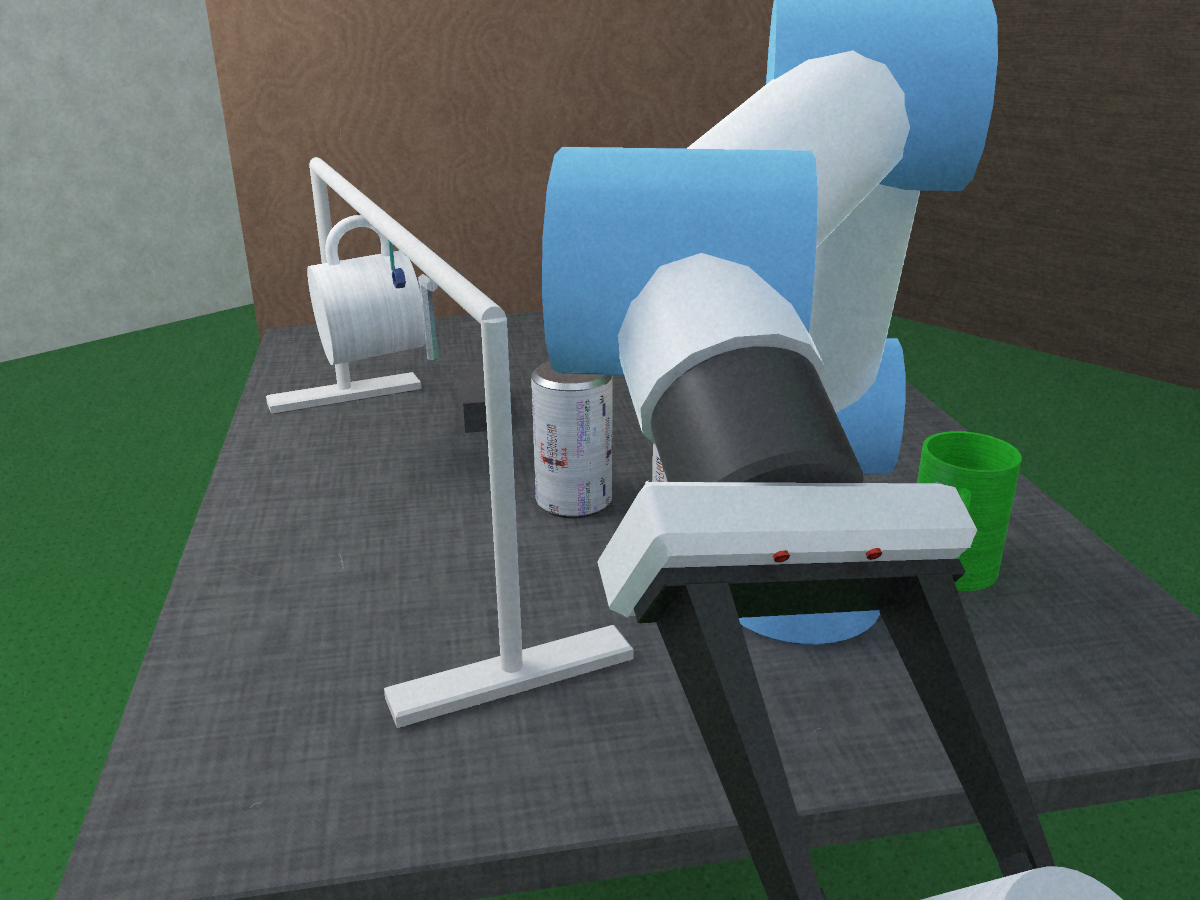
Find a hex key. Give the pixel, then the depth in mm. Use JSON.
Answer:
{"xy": [428, 316], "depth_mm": 671}

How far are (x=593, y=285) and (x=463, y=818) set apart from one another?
0.33m

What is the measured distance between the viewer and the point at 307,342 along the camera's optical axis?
1238mm

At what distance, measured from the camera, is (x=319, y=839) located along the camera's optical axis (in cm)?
53.0

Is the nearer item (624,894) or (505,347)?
(505,347)

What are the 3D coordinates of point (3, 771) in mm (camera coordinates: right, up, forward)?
(-874, -471, 1460)

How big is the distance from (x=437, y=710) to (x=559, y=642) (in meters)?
0.10

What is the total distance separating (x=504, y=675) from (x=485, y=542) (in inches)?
7.34

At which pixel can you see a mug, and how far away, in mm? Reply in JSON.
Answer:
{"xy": [364, 301], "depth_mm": 821}

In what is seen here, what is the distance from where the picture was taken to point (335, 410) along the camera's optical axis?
1047 millimetres

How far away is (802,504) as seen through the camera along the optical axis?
30.7 centimetres

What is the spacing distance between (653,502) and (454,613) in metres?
0.46

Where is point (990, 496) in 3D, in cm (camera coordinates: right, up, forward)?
(27.6, -3.3, 70.5)

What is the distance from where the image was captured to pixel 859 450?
62.8cm

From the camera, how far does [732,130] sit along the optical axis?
1.337 feet

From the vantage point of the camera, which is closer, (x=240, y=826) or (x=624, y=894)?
(x=240, y=826)

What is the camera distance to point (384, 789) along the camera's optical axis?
1.845 feet

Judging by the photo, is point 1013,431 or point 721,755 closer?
point 721,755

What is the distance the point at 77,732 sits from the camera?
1.53 m
